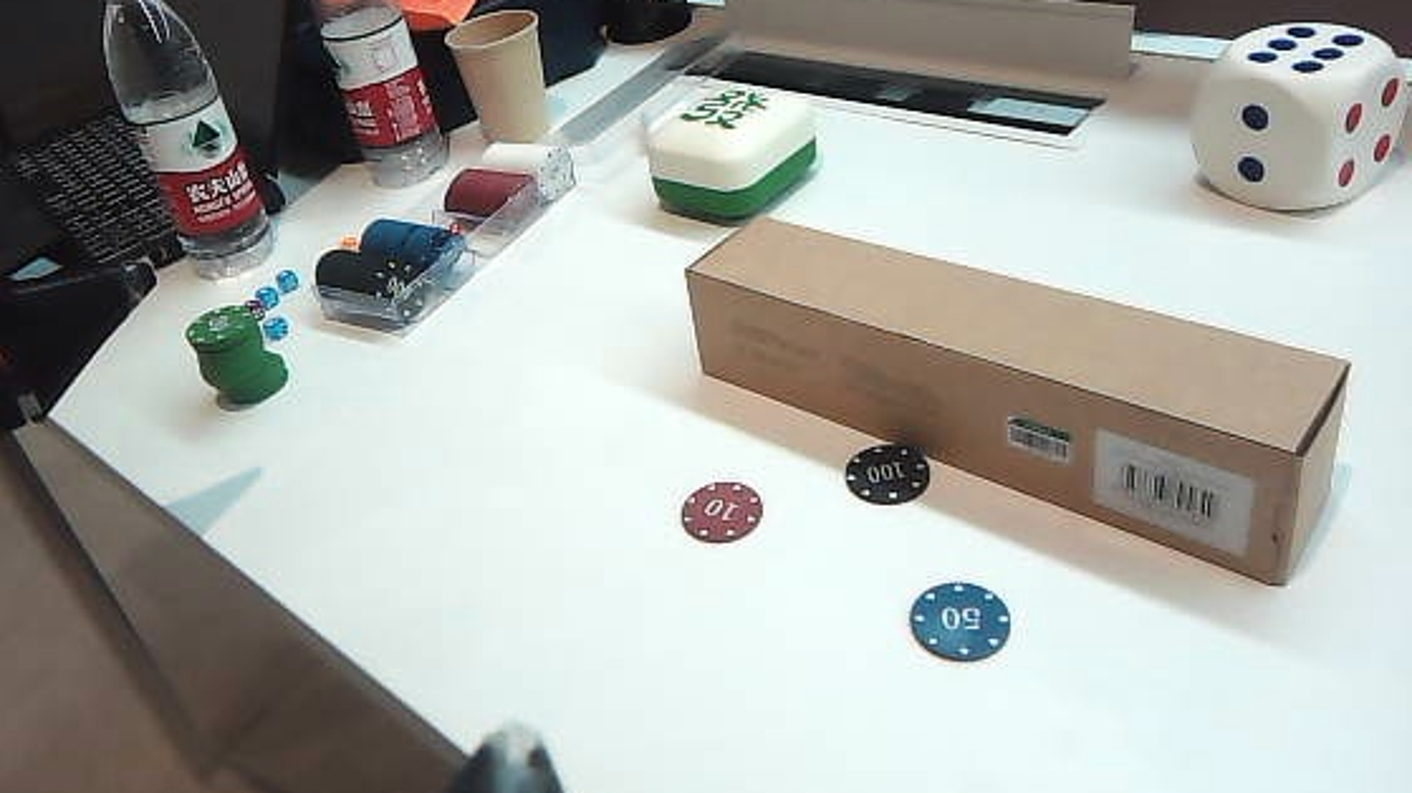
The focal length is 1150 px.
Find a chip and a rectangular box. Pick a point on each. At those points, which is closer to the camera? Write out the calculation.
Chip: pixel (887, 471), depth ≈ 53.9 cm
Rectangular box: pixel (1014, 387), depth ≈ 48.7 cm
Comparison: 48.7 < 53.9
Closer: rectangular box
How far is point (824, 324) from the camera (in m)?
0.548
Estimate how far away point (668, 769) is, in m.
0.432
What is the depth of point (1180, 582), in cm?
45.7
